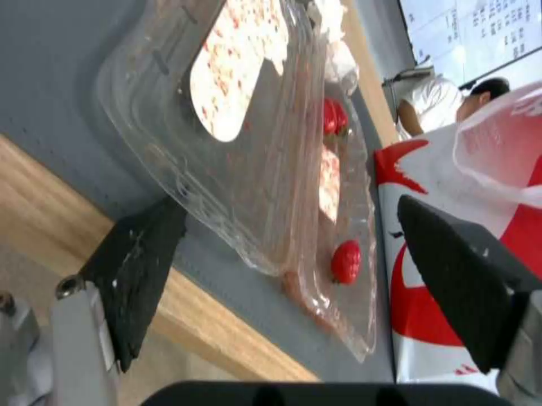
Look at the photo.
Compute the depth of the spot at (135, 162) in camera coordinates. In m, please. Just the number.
0.113
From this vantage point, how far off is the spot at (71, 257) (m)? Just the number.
0.095
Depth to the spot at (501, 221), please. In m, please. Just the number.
0.279
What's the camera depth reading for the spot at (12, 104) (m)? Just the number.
0.084
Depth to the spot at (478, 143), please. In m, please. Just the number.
0.317
